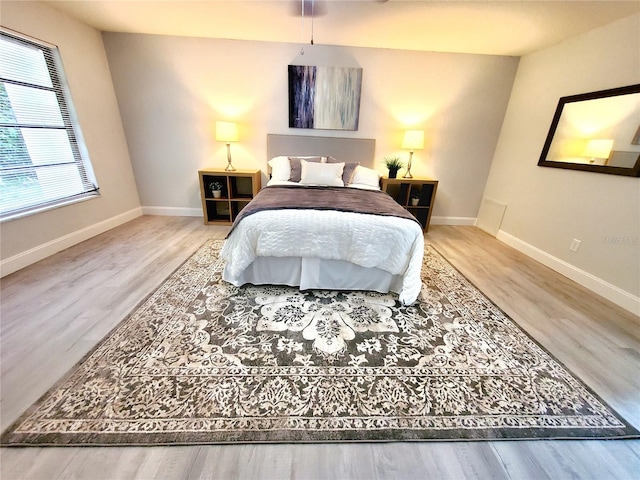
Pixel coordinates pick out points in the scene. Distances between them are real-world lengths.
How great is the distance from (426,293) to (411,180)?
1839 millimetres

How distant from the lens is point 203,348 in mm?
1528

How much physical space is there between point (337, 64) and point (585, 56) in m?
2.60

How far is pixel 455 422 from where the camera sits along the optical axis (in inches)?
46.4

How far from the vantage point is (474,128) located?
360 cm

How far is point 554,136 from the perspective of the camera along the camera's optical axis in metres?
2.80

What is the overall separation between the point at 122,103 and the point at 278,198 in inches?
116

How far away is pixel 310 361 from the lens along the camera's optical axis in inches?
57.8

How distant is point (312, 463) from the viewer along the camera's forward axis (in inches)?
39.7

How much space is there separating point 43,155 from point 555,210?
547 cm

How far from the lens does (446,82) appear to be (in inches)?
134

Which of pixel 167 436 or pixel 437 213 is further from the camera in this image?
pixel 437 213

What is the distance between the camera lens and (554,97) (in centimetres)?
283

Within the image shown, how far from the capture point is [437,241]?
3367 millimetres

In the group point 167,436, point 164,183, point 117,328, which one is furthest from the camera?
point 164,183

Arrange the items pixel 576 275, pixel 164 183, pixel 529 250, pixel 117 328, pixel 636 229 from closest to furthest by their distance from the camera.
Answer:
1. pixel 117 328
2. pixel 636 229
3. pixel 576 275
4. pixel 529 250
5. pixel 164 183

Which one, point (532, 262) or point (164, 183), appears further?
point (164, 183)

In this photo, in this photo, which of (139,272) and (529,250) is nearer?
(139,272)

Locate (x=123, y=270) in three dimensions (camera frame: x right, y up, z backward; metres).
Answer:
(-1.82, -0.28, -2.31)

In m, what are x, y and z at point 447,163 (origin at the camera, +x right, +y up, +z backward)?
(1.92, 1.15, -3.75)

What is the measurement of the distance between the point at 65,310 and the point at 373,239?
2284mm

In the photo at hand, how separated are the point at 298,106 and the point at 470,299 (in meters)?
3.11

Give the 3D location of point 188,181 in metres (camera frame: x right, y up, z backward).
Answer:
(-1.97, 0.87, -3.73)
